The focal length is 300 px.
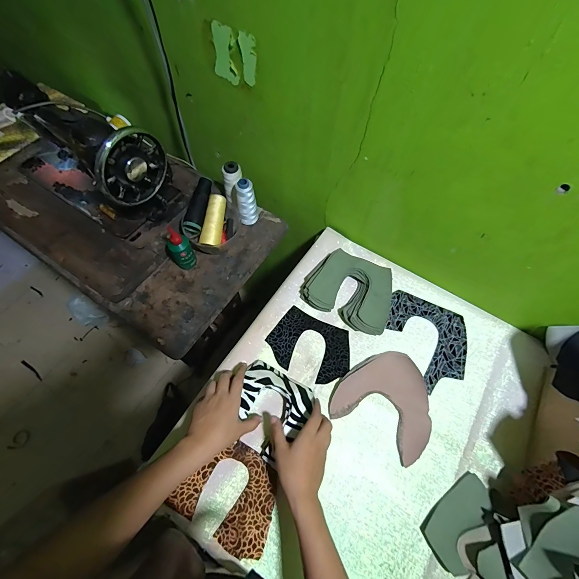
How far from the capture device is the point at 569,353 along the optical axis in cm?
45.8

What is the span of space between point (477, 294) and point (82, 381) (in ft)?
4.629

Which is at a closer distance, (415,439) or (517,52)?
(517,52)

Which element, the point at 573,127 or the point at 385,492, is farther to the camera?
the point at 385,492

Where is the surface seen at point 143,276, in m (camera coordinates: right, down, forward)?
(-0.303, -0.027, 0.624)

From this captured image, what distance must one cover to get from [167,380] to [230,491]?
859 mm

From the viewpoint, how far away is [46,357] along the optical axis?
125.9cm

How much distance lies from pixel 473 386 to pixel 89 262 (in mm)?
781

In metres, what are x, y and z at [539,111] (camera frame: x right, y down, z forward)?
(0.277, -0.197, 0.331)

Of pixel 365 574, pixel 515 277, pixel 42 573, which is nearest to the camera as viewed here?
pixel 42 573

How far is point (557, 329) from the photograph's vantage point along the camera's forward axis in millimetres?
541

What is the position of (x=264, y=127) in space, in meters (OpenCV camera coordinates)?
(-0.050, -0.321, 0.595)

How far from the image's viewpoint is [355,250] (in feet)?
2.153

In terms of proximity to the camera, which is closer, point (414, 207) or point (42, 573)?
point (42, 573)

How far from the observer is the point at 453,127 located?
1.286 ft

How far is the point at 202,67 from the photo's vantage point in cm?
55.1

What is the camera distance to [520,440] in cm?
51.8

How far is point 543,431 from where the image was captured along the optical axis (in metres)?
0.485

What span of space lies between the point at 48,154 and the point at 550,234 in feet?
3.420

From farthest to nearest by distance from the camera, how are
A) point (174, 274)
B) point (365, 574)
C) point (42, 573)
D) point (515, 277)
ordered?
point (174, 274), point (515, 277), point (365, 574), point (42, 573)

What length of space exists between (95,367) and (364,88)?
1355 mm

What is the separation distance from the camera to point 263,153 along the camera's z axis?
649 millimetres

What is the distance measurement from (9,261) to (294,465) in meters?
1.714
